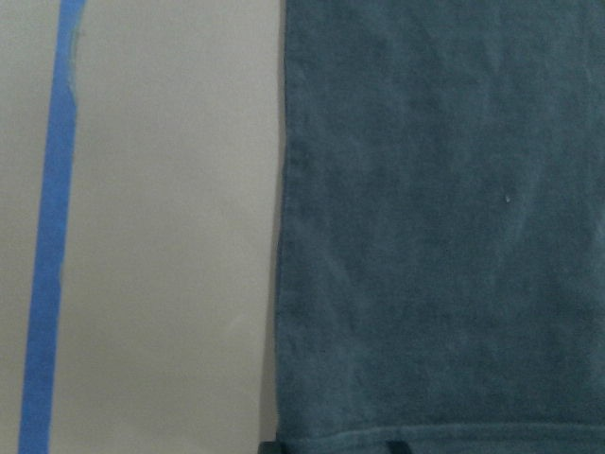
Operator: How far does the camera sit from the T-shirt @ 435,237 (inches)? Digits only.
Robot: 7.2
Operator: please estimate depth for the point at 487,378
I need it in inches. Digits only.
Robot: 7.1
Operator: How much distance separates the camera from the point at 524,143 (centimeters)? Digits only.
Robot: 19.5
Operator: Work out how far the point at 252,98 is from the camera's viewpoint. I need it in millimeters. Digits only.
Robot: 180
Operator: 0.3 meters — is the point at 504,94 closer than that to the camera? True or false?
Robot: True.
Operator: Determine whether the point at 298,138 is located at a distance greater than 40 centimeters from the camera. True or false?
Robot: False.
